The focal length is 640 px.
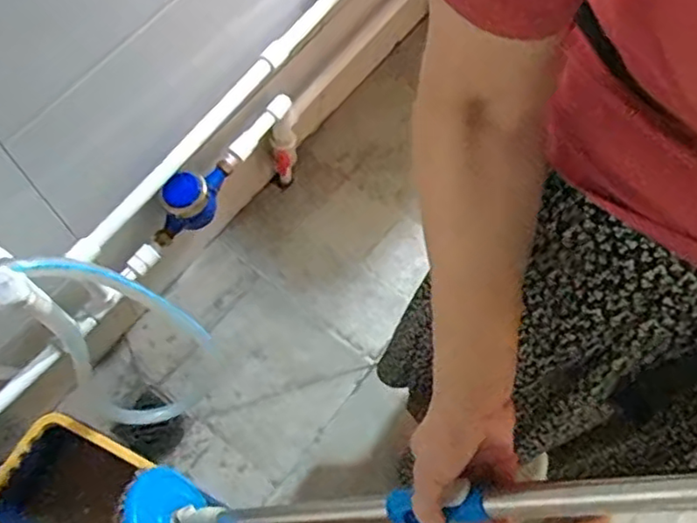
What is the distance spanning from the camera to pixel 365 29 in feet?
4.099

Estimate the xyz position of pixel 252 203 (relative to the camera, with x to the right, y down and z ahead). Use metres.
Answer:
(-0.202, -0.122, 1.332)

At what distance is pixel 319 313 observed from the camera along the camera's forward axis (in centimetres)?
126.6

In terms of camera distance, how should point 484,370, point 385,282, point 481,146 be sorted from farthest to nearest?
point 385,282 > point 484,370 > point 481,146

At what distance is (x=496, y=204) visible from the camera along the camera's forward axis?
1.311 feet

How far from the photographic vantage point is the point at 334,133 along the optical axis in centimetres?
141.4

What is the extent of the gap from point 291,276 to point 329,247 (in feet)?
0.343

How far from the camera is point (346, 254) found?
1.328 metres

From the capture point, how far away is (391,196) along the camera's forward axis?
1.385 m

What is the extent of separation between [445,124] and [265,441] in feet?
2.999

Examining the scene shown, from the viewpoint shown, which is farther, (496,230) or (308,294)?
(308,294)

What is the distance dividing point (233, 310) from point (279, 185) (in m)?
0.291

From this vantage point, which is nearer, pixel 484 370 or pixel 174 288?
pixel 484 370

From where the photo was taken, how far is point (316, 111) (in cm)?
138.2

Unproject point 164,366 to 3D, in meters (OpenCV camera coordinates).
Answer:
(-0.350, 0.201, 1.203)

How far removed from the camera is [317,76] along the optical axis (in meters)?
1.200

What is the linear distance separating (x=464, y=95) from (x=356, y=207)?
1.021 meters

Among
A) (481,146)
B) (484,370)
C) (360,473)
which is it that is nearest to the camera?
(481,146)

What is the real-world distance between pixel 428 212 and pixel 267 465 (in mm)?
839

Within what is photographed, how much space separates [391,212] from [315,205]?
16.4 cm

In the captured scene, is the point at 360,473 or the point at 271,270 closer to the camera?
the point at 360,473

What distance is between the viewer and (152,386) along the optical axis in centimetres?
118.3

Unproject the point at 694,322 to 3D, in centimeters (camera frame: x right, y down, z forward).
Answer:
(22.0, 3.9, 41.4)
